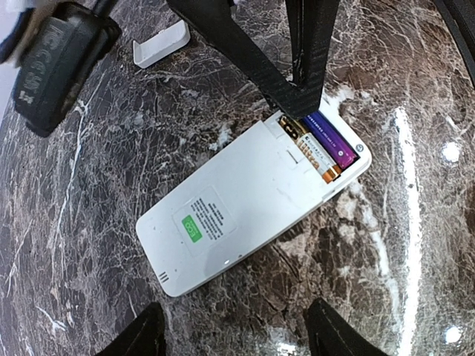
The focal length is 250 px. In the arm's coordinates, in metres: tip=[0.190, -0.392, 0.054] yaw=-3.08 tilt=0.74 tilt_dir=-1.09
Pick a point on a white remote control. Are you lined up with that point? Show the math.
White remote control: at (252, 193)
Spot straight below the gripper: (264, 293)
Gap right in the image ~ 0.000 m
Gap up in the image ~ 0.054 m
Image right, in the arm's axes = (cos(yaw), sin(yaw)) = (cos(-3.08), sin(-3.08)) = (-0.998, -0.062)
Image up, in the arm's axes = (-sin(yaw), cos(yaw)) = (0.062, -0.998)
Move = gap right * image right + gap up * image up = 0.000 * (-0.998, -0.062) + 0.054 * (0.062, -0.998) = (0.003, -0.054) m
Target = tip + move = (0.190, -0.392) + (0.003, -0.054) = (0.193, -0.446) m
Length of the move = sqrt(0.003**2 + (-0.054)**2) = 0.054 m
Lined up (within 0.02 m)? 0.054 >= 0.02, so no
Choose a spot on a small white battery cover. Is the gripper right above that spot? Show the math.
Small white battery cover: at (159, 44)
Spot straight below the gripper: (264, 293)
Gap right in the image ~ -0.080 m
Gap up in the image ~ 0.194 m
Image right, in the arm's axes = (cos(yaw), sin(yaw)) = (cos(-3.08), sin(-3.08)) = (-0.998, -0.062)
Image up, in the arm's axes = (-sin(yaw), cos(yaw)) = (0.062, -0.998)
Move = gap right * image right + gap up * image up = -0.080 * (-0.998, -0.062) + 0.194 * (0.062, -0.998) = (0.092, -0.189) m
Target = tip + move = (0.190, -0.392) + (0.092, -0.189) = (0.282, -0.581) m
Length of the move = sqrt(0.092**2 + (-0.189)**2) = 0.210 m
Lined up (within 0.02 m)? 0.210 >= 0.02, so no
